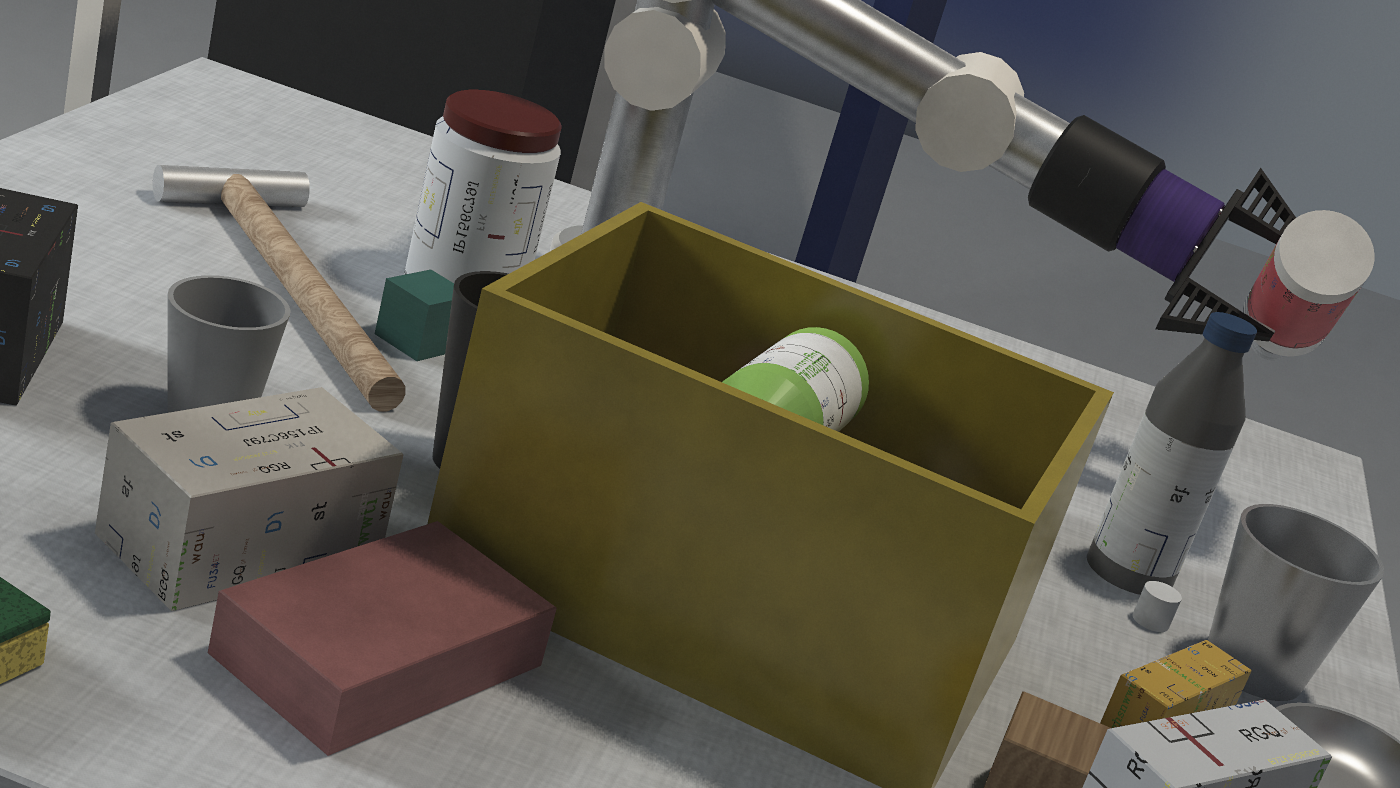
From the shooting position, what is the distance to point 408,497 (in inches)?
43.27

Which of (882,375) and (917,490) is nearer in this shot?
(917,490)

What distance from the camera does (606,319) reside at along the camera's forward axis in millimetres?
1138

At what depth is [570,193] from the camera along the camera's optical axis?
1615mm

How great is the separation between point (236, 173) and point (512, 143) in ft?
0.784

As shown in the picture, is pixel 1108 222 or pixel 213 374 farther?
pixel 1108 222

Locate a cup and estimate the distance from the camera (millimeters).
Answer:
(221,350), 1065 millimeters

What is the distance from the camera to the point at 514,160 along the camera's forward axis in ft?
4.235

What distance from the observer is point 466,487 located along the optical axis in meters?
1.006

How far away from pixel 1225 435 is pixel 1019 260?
3.650m

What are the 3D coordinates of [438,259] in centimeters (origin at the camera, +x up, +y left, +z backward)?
(9.4, 18.2, -132.4)

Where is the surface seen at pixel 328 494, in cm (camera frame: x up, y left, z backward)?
(-5.2, 19.1, -97.9)

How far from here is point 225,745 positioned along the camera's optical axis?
0.863 meters

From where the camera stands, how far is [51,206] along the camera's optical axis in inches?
44.48

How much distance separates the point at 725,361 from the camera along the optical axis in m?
1.141

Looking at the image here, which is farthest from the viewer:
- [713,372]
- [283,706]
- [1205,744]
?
[713,372]

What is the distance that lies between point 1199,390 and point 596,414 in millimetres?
422

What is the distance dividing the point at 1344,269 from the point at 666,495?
538 mm

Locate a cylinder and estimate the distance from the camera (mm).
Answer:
(1157, 606), 1184 mm
